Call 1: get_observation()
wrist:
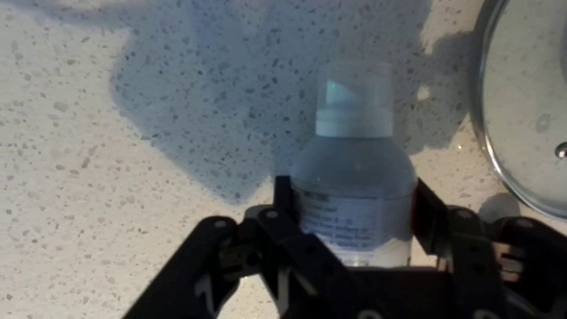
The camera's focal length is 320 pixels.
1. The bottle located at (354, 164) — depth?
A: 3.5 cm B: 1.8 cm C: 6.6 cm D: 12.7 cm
D
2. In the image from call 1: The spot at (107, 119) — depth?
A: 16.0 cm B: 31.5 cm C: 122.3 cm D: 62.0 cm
A
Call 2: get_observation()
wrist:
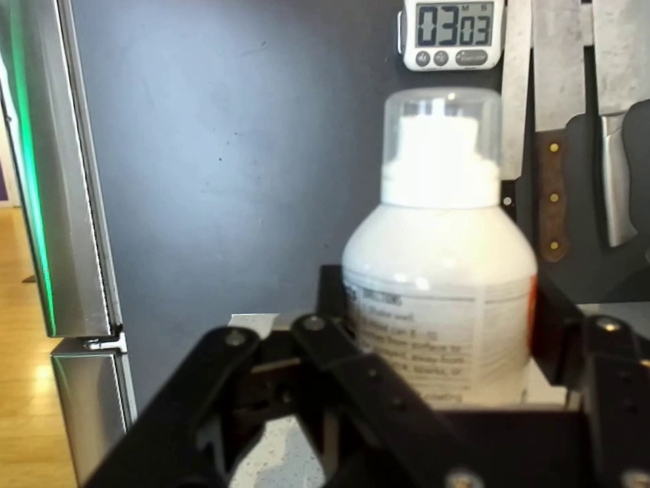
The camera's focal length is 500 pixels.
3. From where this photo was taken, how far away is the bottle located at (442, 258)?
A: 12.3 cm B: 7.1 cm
A
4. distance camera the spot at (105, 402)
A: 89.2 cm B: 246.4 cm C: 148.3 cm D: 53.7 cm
D
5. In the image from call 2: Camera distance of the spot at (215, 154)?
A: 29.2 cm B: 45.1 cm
B
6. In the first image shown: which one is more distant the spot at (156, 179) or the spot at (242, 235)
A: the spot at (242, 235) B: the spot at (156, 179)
B
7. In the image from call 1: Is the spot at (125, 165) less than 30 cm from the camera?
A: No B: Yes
B
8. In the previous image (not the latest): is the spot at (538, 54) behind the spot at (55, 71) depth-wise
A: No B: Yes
B
